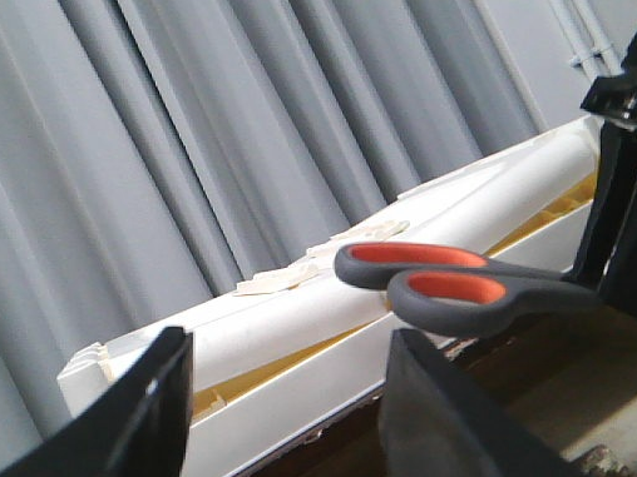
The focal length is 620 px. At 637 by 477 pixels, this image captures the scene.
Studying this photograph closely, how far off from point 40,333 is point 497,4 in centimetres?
88.1

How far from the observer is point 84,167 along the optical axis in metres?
0.816

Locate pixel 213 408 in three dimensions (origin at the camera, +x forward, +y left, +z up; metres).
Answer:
(0.283, 0.047, -0.076)

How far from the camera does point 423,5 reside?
1.041 meters

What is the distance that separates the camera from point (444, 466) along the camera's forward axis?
86 mm

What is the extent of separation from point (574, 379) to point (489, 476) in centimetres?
37.1

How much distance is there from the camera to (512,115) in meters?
1.071

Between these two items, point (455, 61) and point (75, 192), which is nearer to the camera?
point (75, 192)

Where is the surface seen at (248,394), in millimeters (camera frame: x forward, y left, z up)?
(284, 32, -70)

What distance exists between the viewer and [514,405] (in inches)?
16.02

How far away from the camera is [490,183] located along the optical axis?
36.3cm

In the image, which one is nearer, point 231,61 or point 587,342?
point 587,342

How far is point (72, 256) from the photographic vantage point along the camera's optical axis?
2.613ft

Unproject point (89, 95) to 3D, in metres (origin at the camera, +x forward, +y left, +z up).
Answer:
(0.808, 0.307, 0.191)

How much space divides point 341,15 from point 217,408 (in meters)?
0.852

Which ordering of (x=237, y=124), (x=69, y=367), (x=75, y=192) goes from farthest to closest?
(x=237, y=124) > (x=75, y=192) > (x=69, y=367)

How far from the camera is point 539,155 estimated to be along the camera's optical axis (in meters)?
0.371

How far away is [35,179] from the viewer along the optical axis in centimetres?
79.4

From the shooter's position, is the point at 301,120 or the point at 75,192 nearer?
the point at 75,192

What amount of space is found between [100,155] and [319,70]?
348mm

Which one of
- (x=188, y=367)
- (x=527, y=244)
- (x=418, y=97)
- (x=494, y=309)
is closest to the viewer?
(x=188, y=367)

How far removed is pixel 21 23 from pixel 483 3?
734mm

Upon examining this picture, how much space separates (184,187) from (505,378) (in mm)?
544
